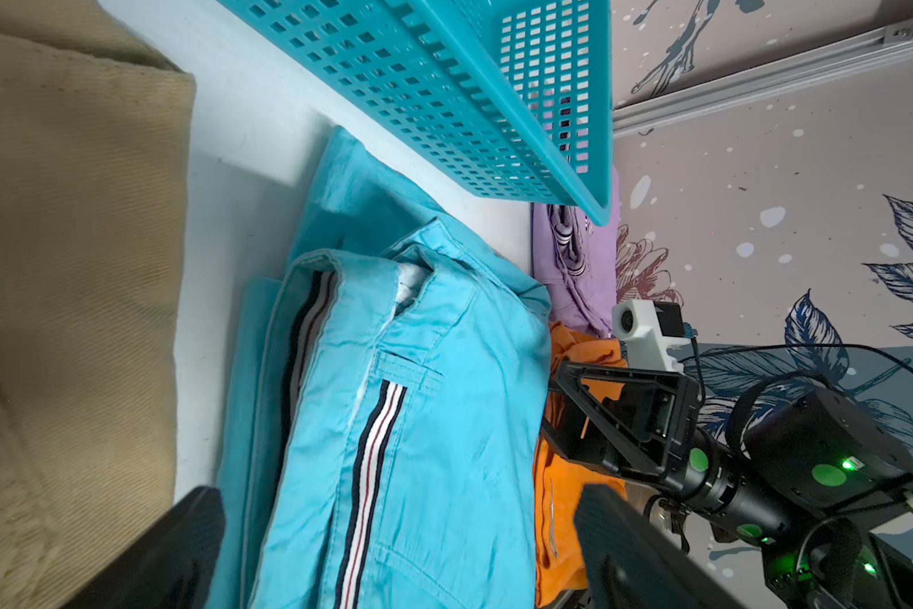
how far r the fingers from the lilac cloth at (x=573, y=245)
(Unit: meters) Digits only.
0.433

how far r the fingers from the orange cloth at (x=561, y=478)
(Unit: meters) Digits only.
0.334

how far r the fingers from the teal basket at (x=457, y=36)
(Unit: meters) Digits only.
0.141

